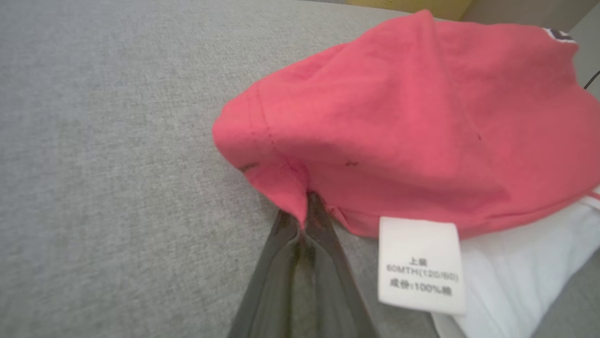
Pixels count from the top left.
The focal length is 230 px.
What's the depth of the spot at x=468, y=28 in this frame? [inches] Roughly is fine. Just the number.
5

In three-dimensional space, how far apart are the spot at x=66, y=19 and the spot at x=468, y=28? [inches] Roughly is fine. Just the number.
10

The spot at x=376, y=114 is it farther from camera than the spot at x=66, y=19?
No.

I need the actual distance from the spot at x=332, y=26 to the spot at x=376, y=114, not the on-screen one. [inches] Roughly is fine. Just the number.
7

